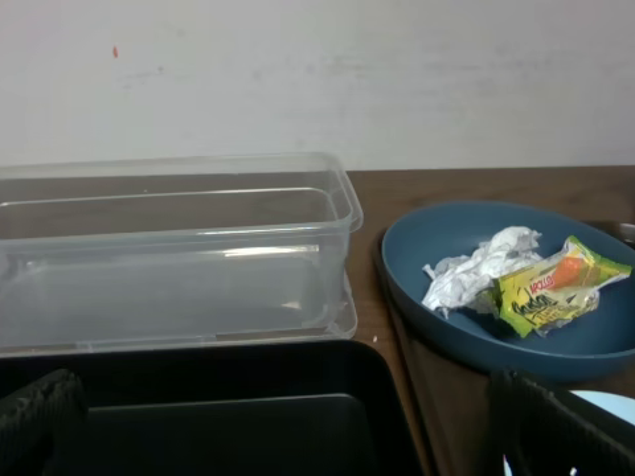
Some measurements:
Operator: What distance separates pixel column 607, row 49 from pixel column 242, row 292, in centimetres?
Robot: 57.1 centimetres or so.
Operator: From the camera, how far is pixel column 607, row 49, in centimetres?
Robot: Somewhere near 57.3 centimetres.
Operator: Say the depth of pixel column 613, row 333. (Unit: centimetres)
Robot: Roughly 32.2 centimetres.
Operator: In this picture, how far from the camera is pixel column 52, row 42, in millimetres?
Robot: I'd say 498 millimetres.
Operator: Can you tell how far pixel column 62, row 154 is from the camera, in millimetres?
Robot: Roughly 567 millimetres.
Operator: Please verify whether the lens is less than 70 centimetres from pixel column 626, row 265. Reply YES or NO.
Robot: YES
